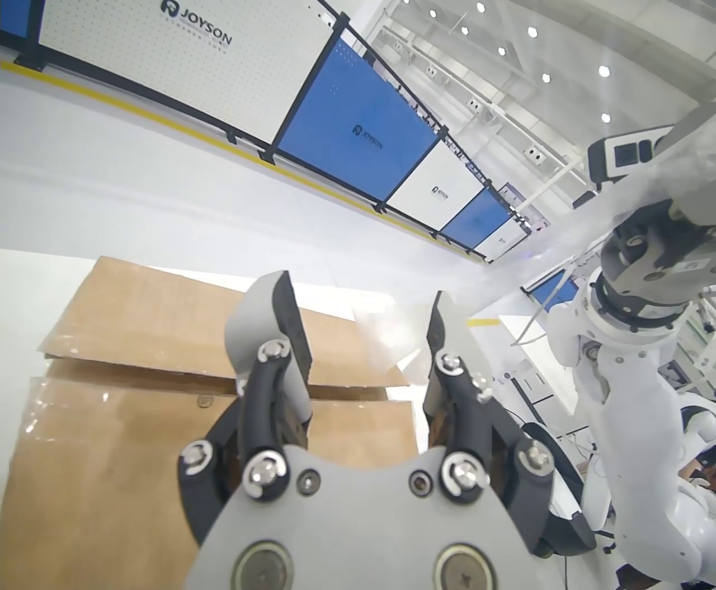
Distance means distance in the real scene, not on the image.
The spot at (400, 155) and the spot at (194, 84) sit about 6.1 ft from each other.
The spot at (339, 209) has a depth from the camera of 8.4 ft.
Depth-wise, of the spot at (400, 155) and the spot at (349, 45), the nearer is the spot at (349, 45).
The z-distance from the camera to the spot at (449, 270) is 11.9 ft.
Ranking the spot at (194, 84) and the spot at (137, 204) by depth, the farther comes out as the spot at (194, 84).
